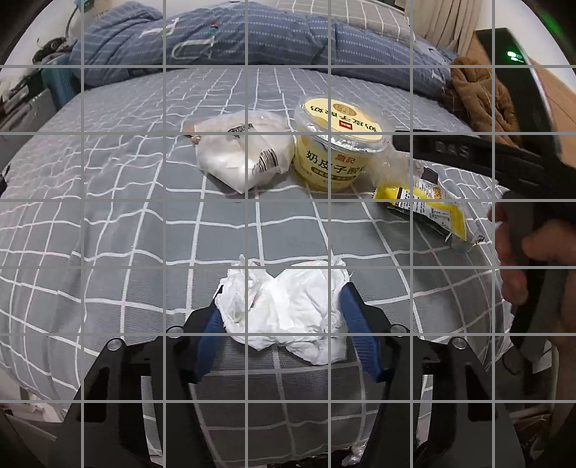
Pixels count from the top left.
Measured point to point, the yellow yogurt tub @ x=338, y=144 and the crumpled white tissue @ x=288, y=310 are 12 cm apart.
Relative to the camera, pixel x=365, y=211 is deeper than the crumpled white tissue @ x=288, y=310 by 8 cm.
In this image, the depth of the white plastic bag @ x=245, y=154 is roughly 18 cm.
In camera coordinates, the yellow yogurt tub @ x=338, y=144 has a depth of 15 cm.
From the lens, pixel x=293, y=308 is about 11 cm away.
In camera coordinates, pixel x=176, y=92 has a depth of 36 cm.
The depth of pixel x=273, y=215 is 18 cm.
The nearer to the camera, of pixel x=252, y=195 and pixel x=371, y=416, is pixel x=371, y=416.
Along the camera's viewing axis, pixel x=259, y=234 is 17 cm out.
